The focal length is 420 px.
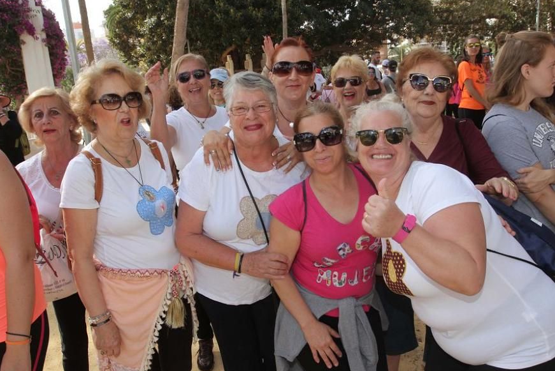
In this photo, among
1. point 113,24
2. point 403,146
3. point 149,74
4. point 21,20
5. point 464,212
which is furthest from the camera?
point 113,24

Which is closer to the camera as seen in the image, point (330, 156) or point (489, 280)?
point (489, 280)

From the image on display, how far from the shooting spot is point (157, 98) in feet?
10.3

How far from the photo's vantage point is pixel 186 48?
797 inches

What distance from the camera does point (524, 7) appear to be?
19.1 m

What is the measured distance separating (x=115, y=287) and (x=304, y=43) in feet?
7.19

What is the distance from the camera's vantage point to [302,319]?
206 cm

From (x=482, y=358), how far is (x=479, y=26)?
24435 mm

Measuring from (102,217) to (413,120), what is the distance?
177cm

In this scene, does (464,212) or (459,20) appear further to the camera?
(459,20)

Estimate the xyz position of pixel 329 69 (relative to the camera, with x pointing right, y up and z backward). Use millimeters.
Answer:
(2648, 5923, -21690)

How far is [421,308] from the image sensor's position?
181cm

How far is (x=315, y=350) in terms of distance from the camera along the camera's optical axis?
2.04 metres

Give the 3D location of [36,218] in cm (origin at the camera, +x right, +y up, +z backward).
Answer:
(-110, -15, -191)

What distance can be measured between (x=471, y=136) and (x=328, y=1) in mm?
19475

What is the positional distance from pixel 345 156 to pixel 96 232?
4.40 feet

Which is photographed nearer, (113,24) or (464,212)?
(464,212)

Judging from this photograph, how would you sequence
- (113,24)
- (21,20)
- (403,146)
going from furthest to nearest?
(113,24) > (21,20) > (403,146)

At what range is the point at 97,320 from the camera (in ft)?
7.07

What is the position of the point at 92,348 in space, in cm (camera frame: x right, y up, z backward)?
(-167, -147, -375)

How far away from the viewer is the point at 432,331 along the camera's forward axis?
75.6 inches

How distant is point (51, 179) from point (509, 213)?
259 cm

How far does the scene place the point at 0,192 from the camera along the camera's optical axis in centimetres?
162
